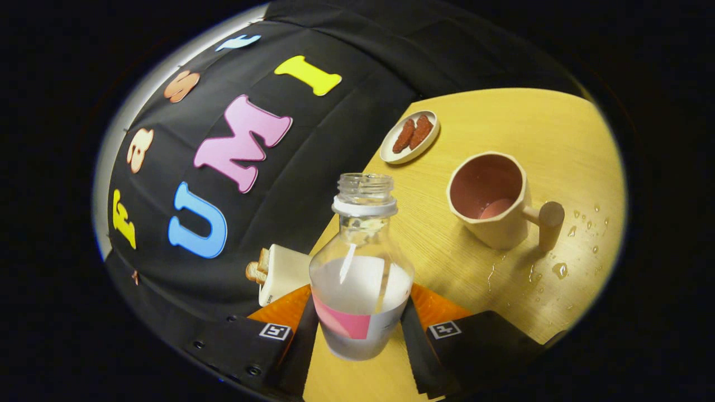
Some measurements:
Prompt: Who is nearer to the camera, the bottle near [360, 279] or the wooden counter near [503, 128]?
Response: Of the bottle near [360, 279] and the wooden counter near [503, 128], the lower depth value goes to the bottle.

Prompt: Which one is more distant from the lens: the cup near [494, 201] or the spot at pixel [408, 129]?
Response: Looking at the cup near [494, 201] and the spot at pixel [408, 129], the one further back is the spot at pixel [408, 129].

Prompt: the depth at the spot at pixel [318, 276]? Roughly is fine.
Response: In camera coordinates, the spot at pixel [318, 276] has a depth of 9 cm.

